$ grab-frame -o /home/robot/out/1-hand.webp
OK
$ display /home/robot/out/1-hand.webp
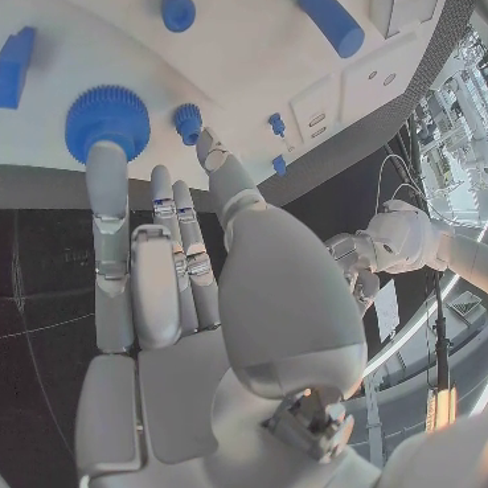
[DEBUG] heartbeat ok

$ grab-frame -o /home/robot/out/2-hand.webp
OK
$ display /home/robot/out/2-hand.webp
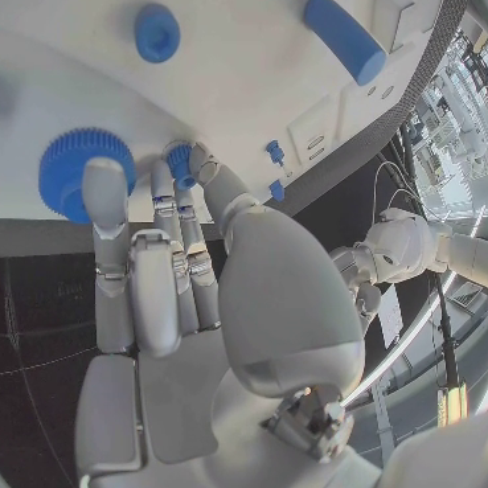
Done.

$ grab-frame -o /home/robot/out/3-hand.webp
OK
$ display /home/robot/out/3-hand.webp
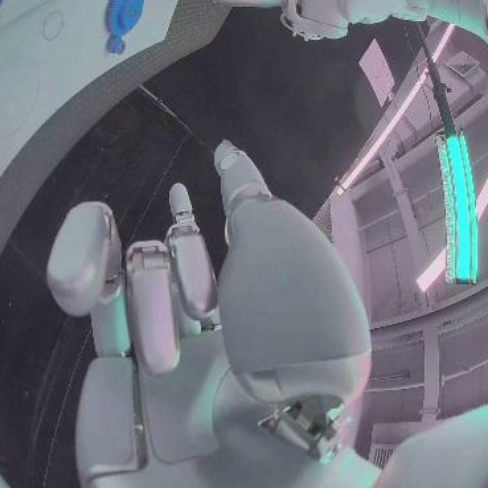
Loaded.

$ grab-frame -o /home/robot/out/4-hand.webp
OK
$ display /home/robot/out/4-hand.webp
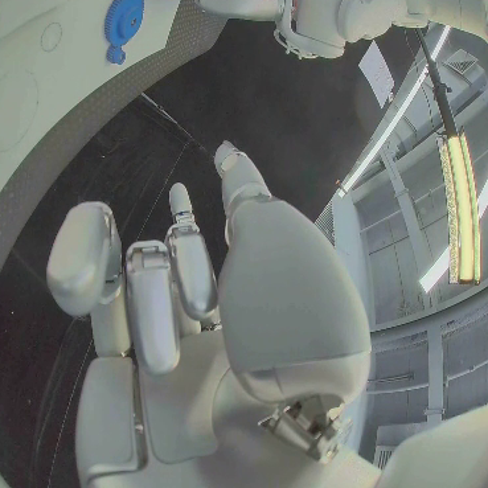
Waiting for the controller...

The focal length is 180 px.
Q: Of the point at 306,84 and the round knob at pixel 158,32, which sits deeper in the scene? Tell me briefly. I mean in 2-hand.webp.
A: The point at 306,84 is the farther one.
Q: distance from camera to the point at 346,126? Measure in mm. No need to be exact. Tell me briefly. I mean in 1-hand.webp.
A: Depth: 264 mm.
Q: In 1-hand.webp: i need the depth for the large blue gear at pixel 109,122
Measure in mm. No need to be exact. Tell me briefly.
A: 77 mm or so.
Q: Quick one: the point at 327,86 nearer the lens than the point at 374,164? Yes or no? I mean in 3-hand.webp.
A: Yes
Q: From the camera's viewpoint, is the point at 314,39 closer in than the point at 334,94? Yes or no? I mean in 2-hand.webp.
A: Yes
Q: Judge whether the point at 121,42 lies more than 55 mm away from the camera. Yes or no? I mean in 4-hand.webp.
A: Yes
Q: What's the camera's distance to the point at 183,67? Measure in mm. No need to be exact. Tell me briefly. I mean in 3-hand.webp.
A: Approximately 682 mm.
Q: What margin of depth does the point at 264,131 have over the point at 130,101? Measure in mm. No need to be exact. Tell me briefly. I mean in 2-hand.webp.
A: Around 80 mm, I think.
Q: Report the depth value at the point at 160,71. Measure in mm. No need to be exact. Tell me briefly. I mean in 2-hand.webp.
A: Around 58 mm.
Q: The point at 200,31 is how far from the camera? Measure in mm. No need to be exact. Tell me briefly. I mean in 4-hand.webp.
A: I'd estimate 333 mm.
